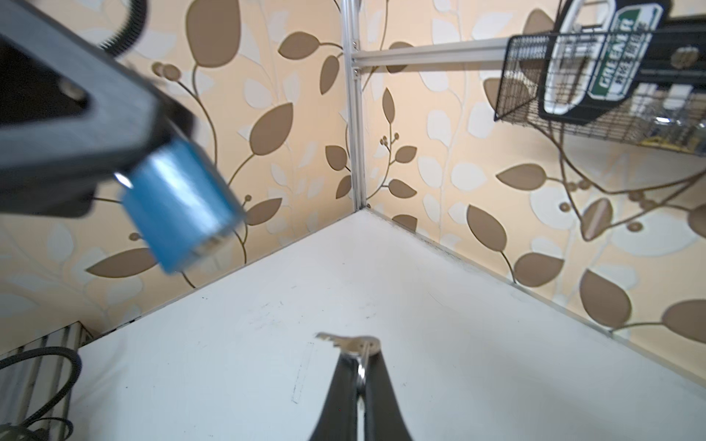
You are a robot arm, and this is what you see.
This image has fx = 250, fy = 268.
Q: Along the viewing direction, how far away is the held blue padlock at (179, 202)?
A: The camera is 6.3 centimeters from the held blue padlock at (179, 202).
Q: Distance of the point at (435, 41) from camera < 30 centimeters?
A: No
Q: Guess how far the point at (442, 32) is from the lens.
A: Somewhere near 50.3 centimeters.
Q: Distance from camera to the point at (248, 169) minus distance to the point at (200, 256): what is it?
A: by 55.5 centimeters
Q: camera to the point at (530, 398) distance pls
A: Its depth is about 35.1 centimeters.
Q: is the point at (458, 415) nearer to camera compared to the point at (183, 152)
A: No
